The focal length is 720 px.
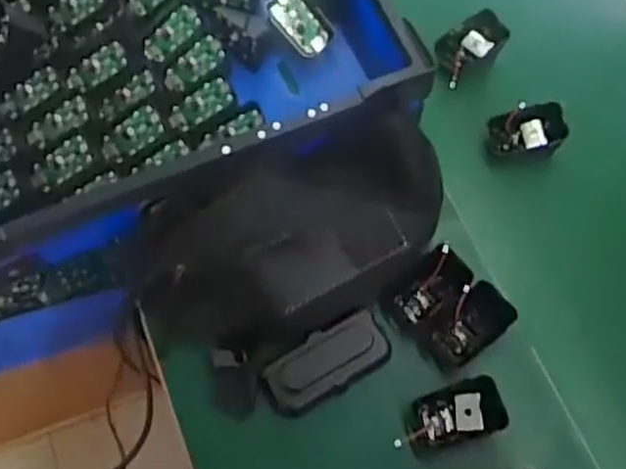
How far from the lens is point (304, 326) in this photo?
58.4 centimetres

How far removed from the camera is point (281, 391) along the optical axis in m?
0.577

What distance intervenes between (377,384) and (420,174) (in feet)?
0.581

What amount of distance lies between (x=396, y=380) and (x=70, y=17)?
1.561ft

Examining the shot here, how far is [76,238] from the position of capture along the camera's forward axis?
2.004 ft

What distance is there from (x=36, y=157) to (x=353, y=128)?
0.294 meters

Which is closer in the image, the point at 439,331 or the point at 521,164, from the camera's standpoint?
the point at 439,331

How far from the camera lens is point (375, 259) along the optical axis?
578mm

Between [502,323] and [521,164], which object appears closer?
[502,323]

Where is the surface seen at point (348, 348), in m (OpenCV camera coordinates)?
(0.029, 0.093, 0.587)

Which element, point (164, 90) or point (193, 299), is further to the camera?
point (164, 90)

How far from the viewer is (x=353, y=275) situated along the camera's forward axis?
57.6cm

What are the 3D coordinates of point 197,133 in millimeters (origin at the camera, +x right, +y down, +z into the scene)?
(-107, -93, 663)

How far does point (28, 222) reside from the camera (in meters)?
0.572

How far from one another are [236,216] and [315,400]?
0.163 m

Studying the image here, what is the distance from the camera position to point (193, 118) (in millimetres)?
667

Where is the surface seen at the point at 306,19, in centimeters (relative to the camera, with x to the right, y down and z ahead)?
(-0.7, -21.3, 70.8)

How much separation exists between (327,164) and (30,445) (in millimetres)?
900

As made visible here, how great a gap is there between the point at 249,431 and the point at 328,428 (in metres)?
0.066

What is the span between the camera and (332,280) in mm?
576

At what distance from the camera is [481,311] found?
23.48 inches
